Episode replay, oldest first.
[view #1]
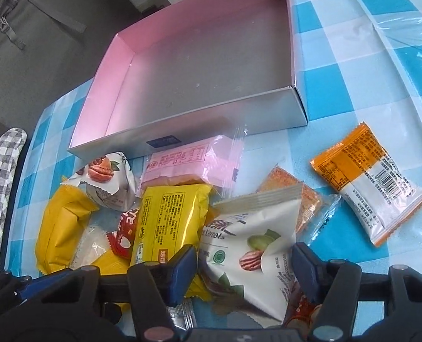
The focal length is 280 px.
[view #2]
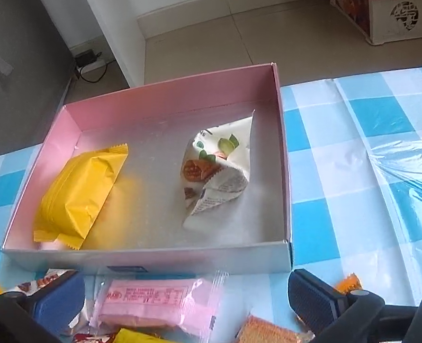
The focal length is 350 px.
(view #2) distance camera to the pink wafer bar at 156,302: 23 centimetres
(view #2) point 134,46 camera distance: 105 centimetres
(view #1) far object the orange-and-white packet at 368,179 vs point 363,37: point 363,37
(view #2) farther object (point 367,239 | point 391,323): point 367,239
